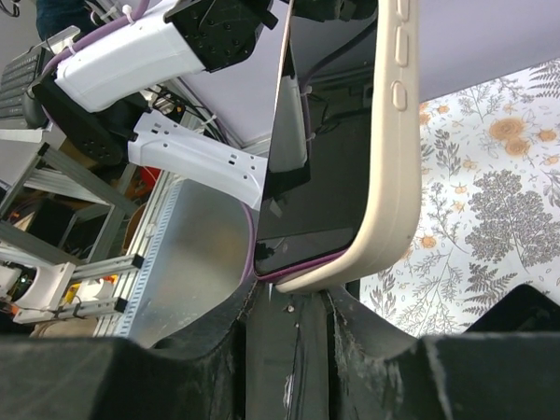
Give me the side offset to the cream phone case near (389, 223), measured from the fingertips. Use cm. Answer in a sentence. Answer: The lateral move that lines the hand up with the cream phone case near (389, 223) is 2.1 centimetres right.
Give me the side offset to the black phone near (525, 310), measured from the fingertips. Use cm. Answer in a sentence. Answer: The lateral move that lines the hand up with the black phone near (525, 310) is 25.8 centimetres right.
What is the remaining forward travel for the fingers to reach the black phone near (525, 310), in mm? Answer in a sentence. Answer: Along where the gripper points, the separation between its tips and the black phone near (525, 310) is 105 millimetres.
